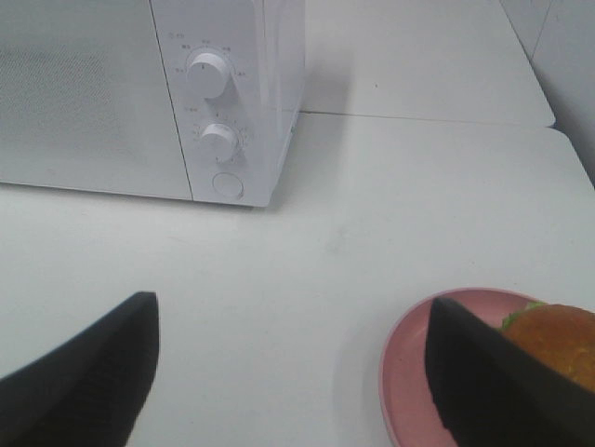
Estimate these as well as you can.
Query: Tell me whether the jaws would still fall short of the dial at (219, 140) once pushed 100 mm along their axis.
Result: Yep.
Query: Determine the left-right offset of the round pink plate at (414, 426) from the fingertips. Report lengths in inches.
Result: Right by 3.8 in.
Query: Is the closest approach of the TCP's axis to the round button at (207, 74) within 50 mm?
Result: Nope.
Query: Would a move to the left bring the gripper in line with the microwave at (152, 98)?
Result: Yep.
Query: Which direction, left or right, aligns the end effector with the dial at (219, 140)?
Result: Left.
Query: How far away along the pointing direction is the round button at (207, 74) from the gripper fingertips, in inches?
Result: About 13.3 in.
